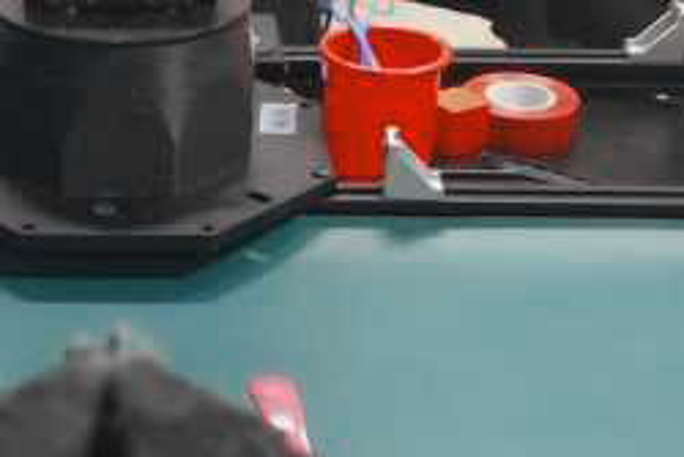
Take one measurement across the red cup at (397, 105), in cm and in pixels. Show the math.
True span ≈ 5.1 cm
Endpoints: (326, 105), (436, 105)
Apparent span = 436 - 326 = 110 px
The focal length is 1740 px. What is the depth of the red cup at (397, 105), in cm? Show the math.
Depth = focal length · true span / apparent span = 1740 · 5.1 / 110 = 80.7 cm
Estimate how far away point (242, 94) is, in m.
0.75
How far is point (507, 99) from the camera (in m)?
0.86
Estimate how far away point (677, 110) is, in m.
0.91
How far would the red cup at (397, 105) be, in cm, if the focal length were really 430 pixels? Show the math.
Depth = focal length · true span / apparent span = 430 · 5.1 / 110 = 19.9 cm
